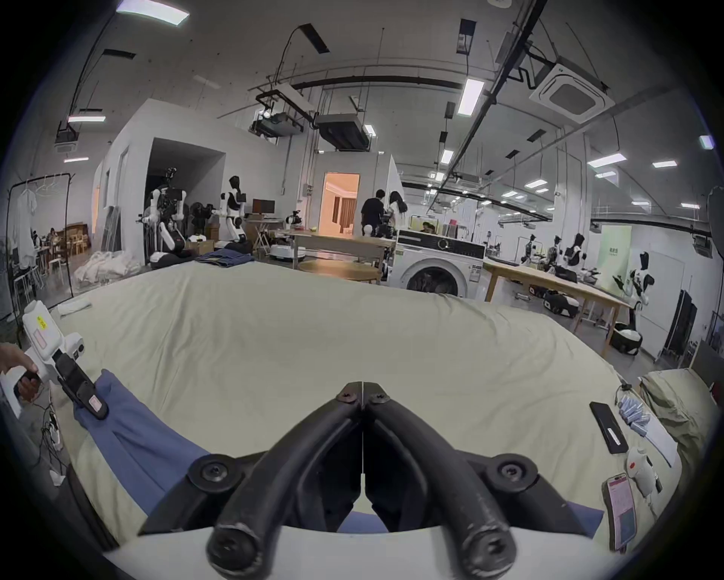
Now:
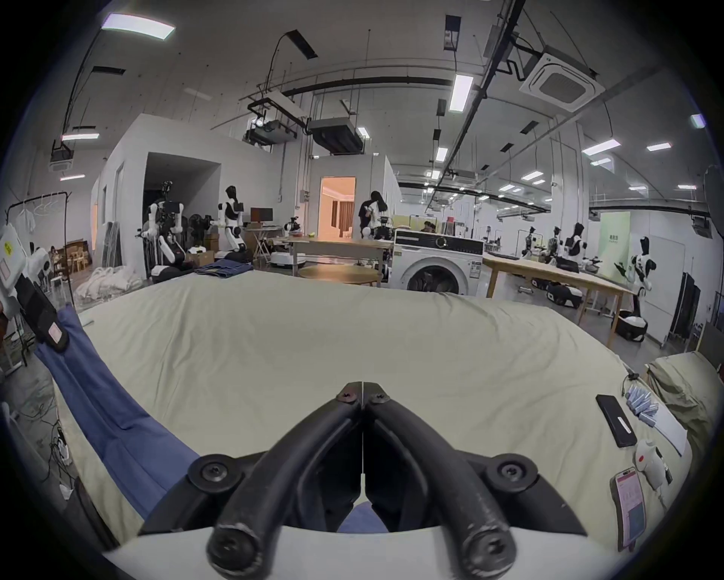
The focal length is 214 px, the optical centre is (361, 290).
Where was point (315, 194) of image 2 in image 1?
[318, 189]
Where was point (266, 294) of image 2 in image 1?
[267, 285]
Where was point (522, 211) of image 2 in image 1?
[523, 218]
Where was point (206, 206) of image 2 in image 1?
[208, 195]
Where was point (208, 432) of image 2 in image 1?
[208, 422]
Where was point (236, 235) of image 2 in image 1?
[237, 225]
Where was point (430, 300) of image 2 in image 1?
[431, 300]
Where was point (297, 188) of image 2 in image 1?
[300, 182]
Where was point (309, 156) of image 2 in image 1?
[314, 150]
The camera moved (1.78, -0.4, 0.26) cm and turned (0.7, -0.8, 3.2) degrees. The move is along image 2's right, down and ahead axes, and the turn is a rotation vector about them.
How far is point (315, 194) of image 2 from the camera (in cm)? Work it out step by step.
In image 1: (318, 189)
Lens distortion: too large to triangulate
Estimated depth ≈ 620.2 cm
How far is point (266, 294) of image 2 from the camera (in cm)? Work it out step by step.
In image 1: (267, 285)
Lens distortion: small
Corrected for the turn = (267, 285) rotated by (-0.7, 0.8, -3.2) degrees = (270, 293)
Disparity in x = 270 − 266 = 4 px, too small to triangulate
Estimated depth ≈ 77.7 cm
